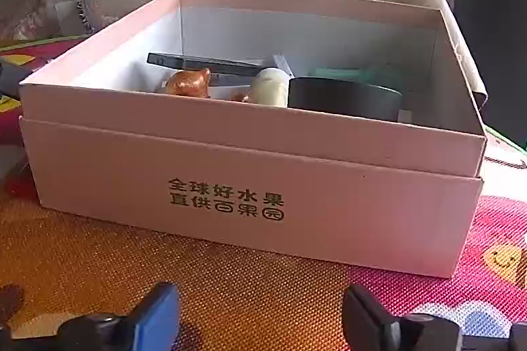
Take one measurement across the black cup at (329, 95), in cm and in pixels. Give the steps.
Real size ≈ 4.7 cm
Edges: (289, 90), (400, 105)
Size in pixels = √((400 - 289)² + (105 - 90)²) = 112 px
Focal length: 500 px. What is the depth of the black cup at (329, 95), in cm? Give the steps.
Distance from the camera = focal length · real size / size in pixels = 500 · 4.7 / 112 = 21.0 cm
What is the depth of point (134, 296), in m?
0.192
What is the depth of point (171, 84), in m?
0.283
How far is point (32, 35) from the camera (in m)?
0.563
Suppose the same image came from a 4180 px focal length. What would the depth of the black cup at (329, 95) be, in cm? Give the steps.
Distance from the camera = focal length · real size / size in pixels = 4180 · 4.7 / 112 = 175.4 cm
